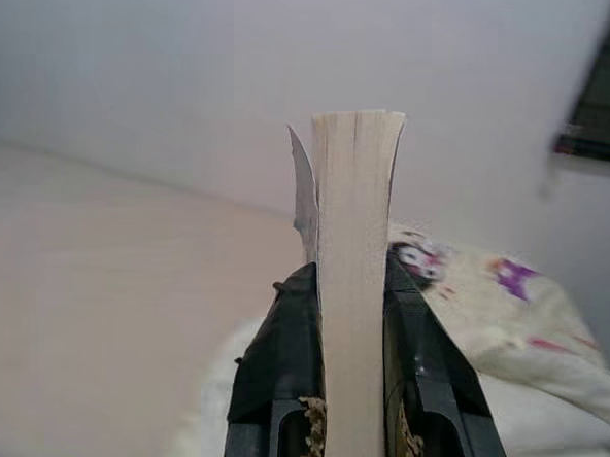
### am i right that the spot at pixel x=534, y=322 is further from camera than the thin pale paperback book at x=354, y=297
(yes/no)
yes

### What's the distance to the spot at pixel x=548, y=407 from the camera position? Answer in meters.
0.598 meters

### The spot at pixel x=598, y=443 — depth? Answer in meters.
0.599 meters

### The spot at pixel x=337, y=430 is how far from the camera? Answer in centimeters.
7.6 centimeters

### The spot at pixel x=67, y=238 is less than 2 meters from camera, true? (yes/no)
yes

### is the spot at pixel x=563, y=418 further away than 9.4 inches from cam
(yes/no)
yes

